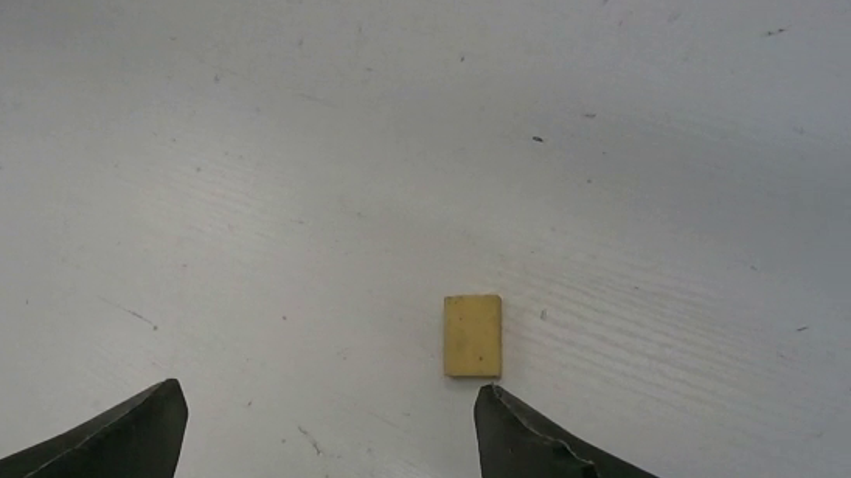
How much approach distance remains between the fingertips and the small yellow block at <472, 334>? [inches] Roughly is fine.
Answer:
Still 3 in.
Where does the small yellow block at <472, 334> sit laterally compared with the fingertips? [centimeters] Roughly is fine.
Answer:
Close to 5 cm to the right.
